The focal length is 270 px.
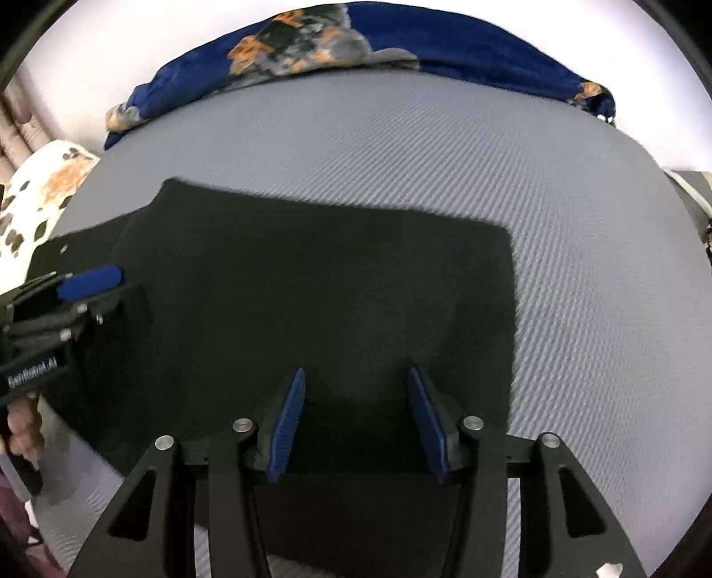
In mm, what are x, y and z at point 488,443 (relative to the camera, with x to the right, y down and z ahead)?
(39, 41, 64)

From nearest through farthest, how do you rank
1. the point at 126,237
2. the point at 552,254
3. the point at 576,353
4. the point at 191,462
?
the point at 191,462, the point at 576,353, the point at 552,254, the point at 126,237

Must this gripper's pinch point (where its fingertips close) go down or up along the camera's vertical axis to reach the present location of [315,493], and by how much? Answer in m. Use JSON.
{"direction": "down", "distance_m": 0.053}

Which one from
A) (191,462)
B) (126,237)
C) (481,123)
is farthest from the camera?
(481,123)

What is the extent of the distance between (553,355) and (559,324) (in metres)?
0.020

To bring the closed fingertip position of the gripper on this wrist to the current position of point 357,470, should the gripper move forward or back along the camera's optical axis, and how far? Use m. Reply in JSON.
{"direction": "back", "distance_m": 0.022}

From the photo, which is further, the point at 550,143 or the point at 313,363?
the point at 550,143

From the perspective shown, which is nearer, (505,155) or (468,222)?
(468,222)

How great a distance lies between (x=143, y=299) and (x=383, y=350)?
0.170 meters

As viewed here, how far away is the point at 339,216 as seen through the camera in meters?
0.167

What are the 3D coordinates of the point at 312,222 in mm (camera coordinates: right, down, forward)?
(-26, -50, 168)

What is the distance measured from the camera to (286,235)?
0.539 ft

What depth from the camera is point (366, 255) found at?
151 millimetres

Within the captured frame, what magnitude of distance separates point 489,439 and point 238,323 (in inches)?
5.20

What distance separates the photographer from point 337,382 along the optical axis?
0.125 metres

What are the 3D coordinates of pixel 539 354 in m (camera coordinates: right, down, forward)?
(0.101, 0.029, 0.122)

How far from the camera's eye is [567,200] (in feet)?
0.540

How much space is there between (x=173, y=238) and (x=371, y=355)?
171 millimetres

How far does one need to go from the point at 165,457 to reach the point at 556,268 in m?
0.214

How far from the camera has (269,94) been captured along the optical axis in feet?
0.957

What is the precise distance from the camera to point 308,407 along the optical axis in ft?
0.398

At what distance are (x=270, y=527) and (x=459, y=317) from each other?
144mm

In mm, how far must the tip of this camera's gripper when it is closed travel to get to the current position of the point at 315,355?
22

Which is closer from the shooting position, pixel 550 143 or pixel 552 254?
pixel 552 254

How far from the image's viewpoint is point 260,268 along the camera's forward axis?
156 mm

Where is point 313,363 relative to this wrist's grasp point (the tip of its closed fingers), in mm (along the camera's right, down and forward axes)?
(-21, -6, 1)

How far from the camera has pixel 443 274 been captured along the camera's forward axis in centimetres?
14.2
